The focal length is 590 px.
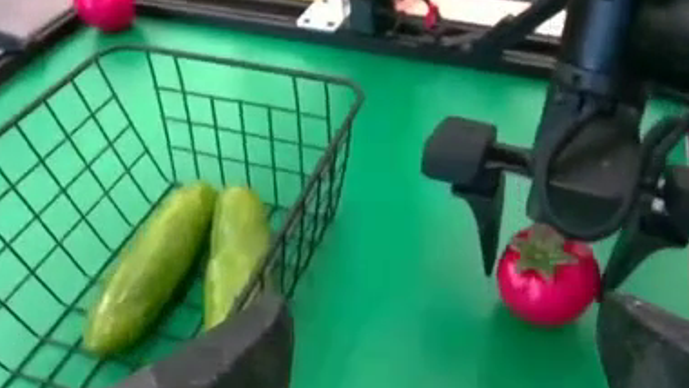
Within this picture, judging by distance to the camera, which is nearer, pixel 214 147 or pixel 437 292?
pixel 437 292

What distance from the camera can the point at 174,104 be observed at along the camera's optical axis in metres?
0.636

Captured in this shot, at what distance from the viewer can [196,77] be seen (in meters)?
0.672

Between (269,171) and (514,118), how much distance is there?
24.9cm

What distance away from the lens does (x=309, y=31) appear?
27.99 inches

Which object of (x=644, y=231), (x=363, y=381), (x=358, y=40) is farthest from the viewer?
(x=358, y=40)

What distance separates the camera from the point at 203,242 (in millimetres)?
478

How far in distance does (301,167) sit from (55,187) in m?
0.228

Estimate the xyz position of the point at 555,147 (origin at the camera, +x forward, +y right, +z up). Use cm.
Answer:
(29.2, 10.8, 2.4)

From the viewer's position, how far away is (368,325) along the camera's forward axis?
0.419 metres

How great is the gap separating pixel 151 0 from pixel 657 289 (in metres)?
0.687

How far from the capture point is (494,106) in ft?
1.979

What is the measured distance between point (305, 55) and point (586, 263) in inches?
17.04

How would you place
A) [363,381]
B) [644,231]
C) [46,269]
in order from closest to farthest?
1. [644,231]
2. [363,381]
3. [46,269]

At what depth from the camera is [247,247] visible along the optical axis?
16.93 inches

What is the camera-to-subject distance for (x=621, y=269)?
0.359 meters

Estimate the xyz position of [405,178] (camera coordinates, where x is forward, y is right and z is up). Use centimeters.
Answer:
(52.9, 5.6, 1.4)

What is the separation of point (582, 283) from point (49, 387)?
361mm

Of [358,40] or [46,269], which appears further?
[358,40]

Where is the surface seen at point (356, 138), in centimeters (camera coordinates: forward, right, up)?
(57.6, 1.2, 5.3)

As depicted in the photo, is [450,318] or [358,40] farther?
[358,40]

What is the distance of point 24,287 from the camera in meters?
0.468

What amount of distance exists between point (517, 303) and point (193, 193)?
264 millimetres
